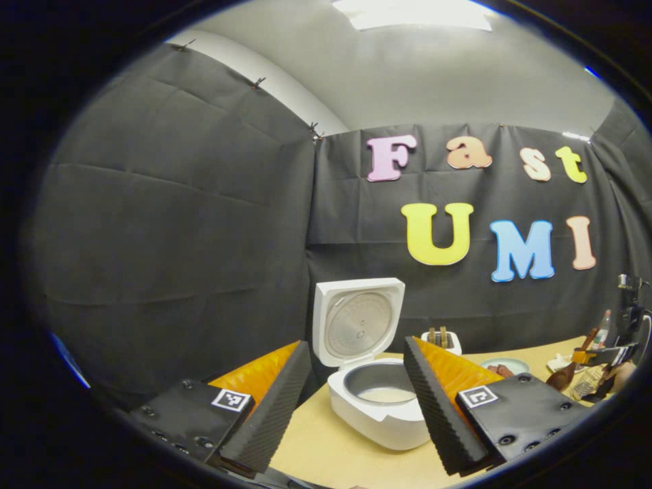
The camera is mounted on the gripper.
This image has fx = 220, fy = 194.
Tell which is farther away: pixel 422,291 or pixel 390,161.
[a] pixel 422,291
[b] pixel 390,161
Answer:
[b] pixel 390,161
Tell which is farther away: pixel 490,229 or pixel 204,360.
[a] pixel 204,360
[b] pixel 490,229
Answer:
[b] pixel 490,229
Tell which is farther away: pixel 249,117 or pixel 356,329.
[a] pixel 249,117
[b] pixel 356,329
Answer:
[a] pixel 249,117
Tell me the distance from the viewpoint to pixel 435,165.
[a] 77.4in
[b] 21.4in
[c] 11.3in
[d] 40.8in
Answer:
[d] 40.8in
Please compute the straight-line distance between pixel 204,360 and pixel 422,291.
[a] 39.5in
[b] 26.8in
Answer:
[a] 39.5in
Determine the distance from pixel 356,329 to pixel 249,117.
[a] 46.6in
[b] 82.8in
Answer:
[a] 46.6in
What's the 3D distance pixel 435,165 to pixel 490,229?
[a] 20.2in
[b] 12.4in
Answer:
[a] 20.2in
